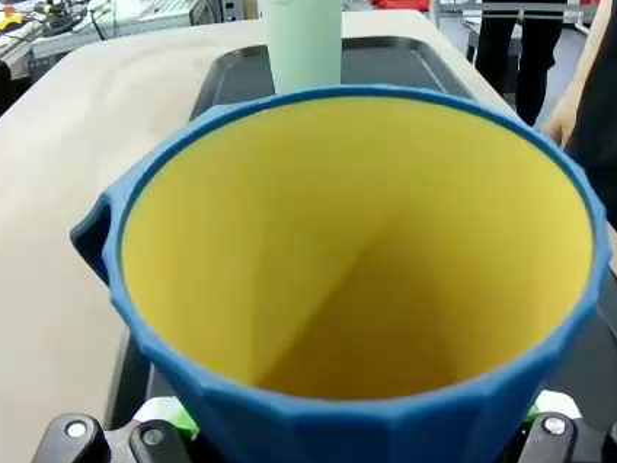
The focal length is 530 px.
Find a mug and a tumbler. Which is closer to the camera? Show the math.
Mug: at (349, 272), depth ≈ 13.5 cm
Tumbler: at (300, 9), depth ≈ 44.6 cm
Comparison: 13.5 < 44.6
Closer: mug
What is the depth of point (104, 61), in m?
0.699
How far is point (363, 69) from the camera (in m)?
0.588
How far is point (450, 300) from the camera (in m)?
0.129
